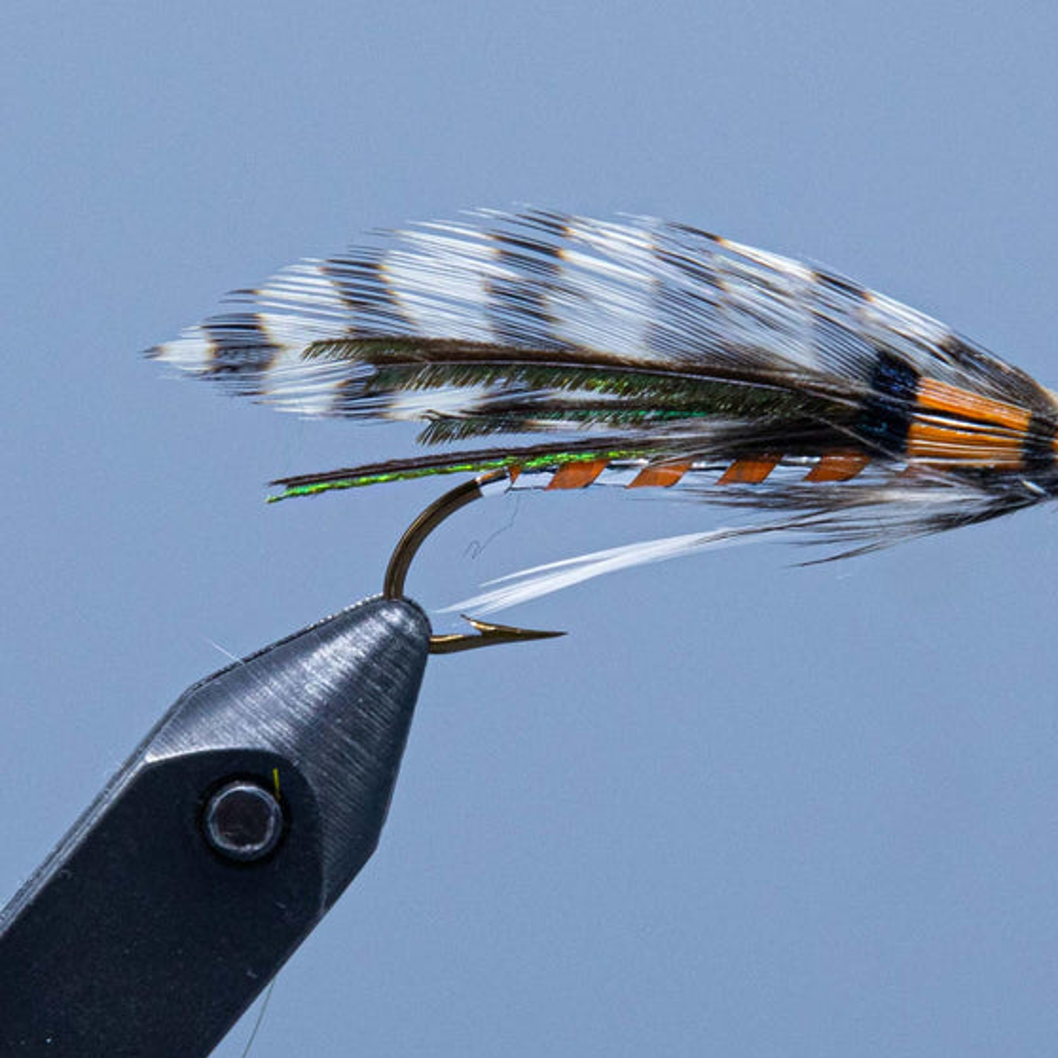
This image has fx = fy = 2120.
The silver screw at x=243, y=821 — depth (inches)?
Roughly 3.6 inches
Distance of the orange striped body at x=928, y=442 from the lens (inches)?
Roughly 4.4 inches
